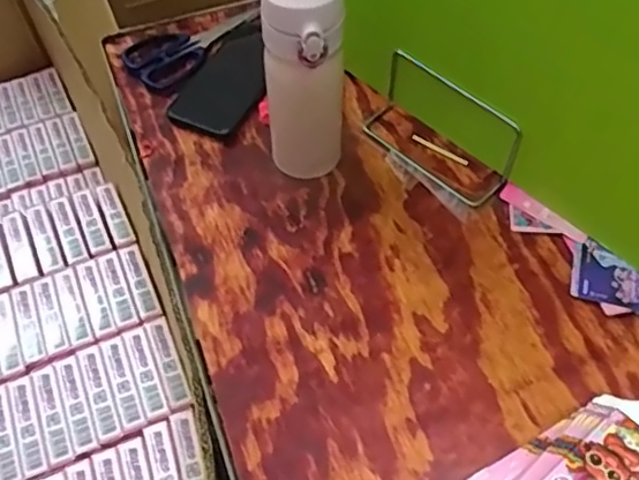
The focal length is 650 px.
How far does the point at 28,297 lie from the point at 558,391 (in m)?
0.493

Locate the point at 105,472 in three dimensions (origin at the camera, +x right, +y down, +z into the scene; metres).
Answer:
(-0.175, 0.190, 0.536)

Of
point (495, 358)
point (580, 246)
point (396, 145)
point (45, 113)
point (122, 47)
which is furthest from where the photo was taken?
point (45, 113)

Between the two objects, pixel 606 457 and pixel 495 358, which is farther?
pixel 495 358

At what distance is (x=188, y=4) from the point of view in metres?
0.766

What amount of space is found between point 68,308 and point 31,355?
0.054 metres

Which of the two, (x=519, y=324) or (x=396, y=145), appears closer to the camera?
(x=519, y=324)

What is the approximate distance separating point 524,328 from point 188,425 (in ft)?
0.962

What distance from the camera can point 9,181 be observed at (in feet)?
2.564

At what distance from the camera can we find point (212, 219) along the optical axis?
0.615m

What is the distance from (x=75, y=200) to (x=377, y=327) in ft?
1.192

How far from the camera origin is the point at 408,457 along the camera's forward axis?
487 millimetres

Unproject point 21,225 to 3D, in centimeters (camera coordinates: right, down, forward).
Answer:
(-30.9, -1.5, 67.9)

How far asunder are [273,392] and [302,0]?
30.4 cm

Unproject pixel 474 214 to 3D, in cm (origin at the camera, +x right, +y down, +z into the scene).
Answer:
(14.5, -2.4, 61.1)

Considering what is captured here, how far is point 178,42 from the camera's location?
0.722 meters

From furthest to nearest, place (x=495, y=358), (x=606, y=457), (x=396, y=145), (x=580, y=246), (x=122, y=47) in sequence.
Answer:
(x=122, y=47), (x=396, y=145), (x=580, y=246), (x=495, y=358), (x=606, y=457)

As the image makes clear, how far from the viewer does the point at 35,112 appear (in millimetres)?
836

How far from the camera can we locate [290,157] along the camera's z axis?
61.5cm

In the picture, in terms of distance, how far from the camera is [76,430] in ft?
1.813

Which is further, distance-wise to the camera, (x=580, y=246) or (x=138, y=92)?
(x=138, y=92)

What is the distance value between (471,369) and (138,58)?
47.8cm

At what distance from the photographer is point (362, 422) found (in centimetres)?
50.2
